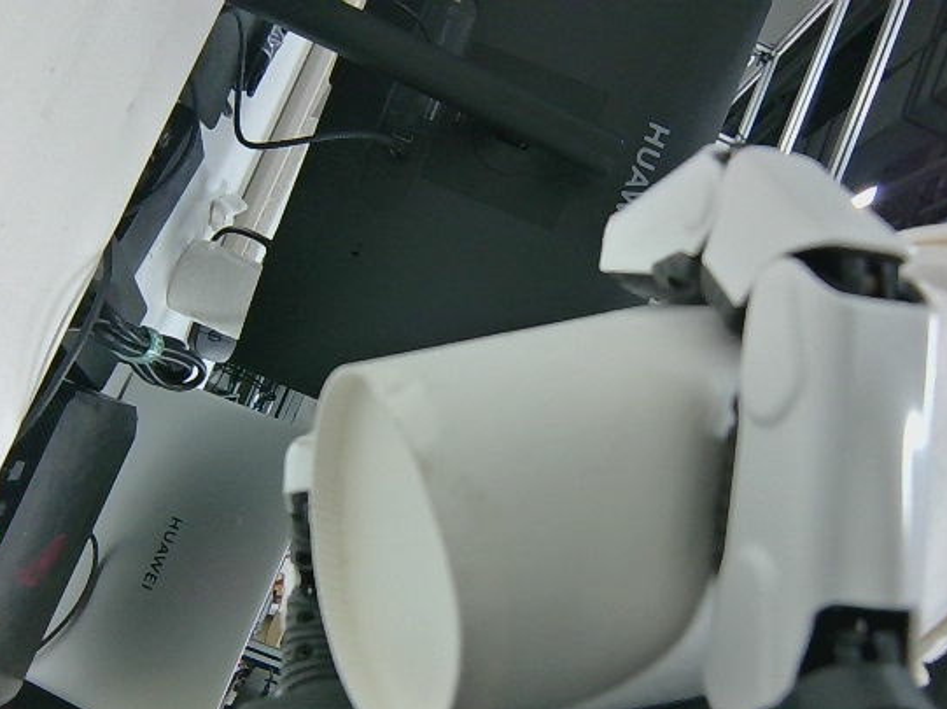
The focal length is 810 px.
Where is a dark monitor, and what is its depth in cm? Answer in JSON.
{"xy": [462, 237], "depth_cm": 67.6}
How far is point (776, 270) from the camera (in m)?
0.08
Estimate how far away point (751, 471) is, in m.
0.08
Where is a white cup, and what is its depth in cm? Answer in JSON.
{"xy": [517, 489], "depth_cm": 8.9}
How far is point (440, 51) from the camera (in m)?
0.58
